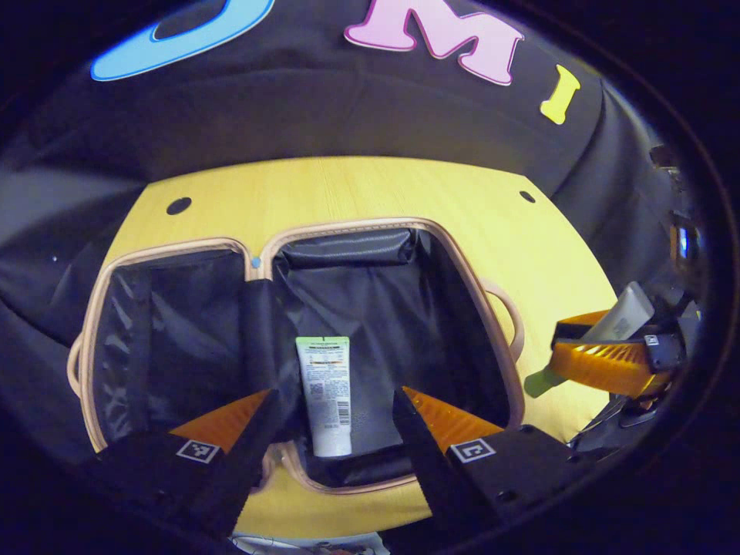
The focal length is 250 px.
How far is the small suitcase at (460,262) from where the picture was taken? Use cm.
approx. 27.8 centimeters
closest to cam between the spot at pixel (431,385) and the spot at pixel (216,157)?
the spot at pixel (431,385)
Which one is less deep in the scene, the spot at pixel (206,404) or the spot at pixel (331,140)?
the spot at pixel (206,404)
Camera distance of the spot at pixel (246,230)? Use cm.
approx. 34.5 centimeters
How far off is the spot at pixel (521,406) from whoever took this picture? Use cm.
approx. 17.6 centimeters
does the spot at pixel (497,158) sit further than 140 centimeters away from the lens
no
